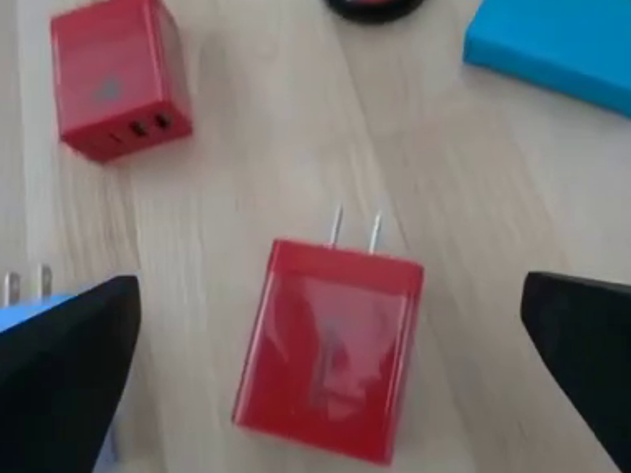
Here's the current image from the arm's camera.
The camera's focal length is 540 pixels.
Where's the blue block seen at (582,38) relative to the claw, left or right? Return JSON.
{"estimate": "right"}
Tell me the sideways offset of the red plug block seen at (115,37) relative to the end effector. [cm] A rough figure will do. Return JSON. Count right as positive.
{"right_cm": -8}
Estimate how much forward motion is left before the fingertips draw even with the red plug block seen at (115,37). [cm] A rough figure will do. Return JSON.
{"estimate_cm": 12}
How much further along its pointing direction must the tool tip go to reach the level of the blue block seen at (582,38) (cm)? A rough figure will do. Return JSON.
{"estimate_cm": 9}
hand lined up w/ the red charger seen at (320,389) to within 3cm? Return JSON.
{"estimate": false}
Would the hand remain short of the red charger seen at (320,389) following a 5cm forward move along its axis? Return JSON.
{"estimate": false}
